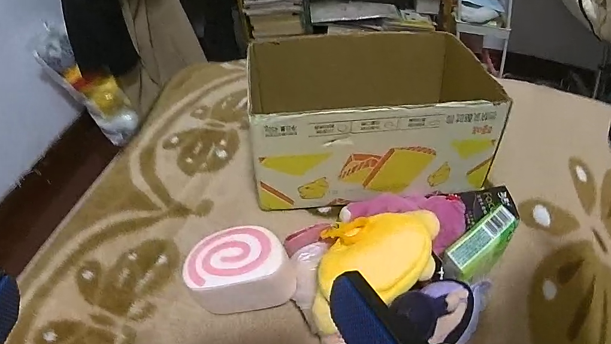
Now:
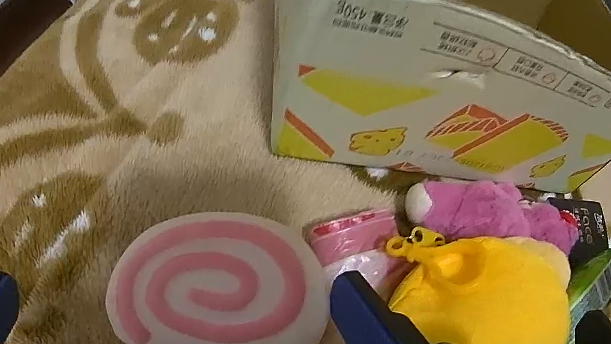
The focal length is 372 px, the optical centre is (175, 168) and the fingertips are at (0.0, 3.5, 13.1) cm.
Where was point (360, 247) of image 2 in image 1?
[311, 240]
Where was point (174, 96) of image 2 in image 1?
[206, 191]
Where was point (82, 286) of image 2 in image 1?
[165, 291]
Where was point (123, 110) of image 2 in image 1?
[177, 203]
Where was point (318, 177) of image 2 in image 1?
[290, 217]
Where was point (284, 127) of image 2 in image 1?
[262, 192]
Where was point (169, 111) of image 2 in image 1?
[204, 199]
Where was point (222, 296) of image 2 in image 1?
[236, 256]
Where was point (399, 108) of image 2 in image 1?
[317, 167]
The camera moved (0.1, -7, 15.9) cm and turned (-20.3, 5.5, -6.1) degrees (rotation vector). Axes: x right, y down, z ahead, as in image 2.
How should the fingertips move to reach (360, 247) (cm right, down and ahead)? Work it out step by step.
In image 1: (311, 240)
Lens distortion: large, but it has little effect on this depth
With the camera's turn undone = (311, 240) rotated by (20.3, -5.5, 6.1) degrees = (269, 118)
Disparity in y = 118 - 247 = -129 px
Pixels from centre = 118 - 168 = -50 px
Depth = (focal length * move down - pixels from centre * move ahead) / disparity = (372 * (-7) - (-50) * 15.9) / (-129) = (-2604 - (-795)) / (-129) = -1809 / (-129) = 14.0 cm
Right of the camera ~ 7.8 cm
Down from the camera ~ 3.3 cm
Offset = (right, down, depth) - fingertips = (7.8, 3.3, 14.0) - (0.0, 3.5, 13.1) = (7.8, -0.2, 0.9) cm
Between the fingers? no
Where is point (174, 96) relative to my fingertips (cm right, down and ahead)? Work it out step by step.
In image 1: (206, 191)
Lens distortion: small
With the camera's turn undone = (206, 191) rotated by (20.3, -5.5, 6.1) degrees = (175, 58)
Disparity in y = 58 - 96 = -38 px
Pixels from centre = 58 - 168 = -110 px
Depth = (focal length * move down - pixels from centre * move ahead) / disparity = (372 * (-7) - (-110) * 15.9) / (-38) = (-2604 - (-1749)) / (-38) = -855 / (-38) = 22.5 cm
Right of the camera = (x - centre x) * depth / focal length = (174 - 175) * 22.5 / 372 = -0.1 cm
Down from the camera = (y - centre y) * depth / focal length = (96 - 168) * 22.5 / 372 = -4.4 cm
Offset = (right, down, depth) - fingertips = (-0.1, -4.4, 22.5) - (0.0, 3.5, 13.1) = (-0.1, -7.9, 9.4) cm
Between the fingers? no
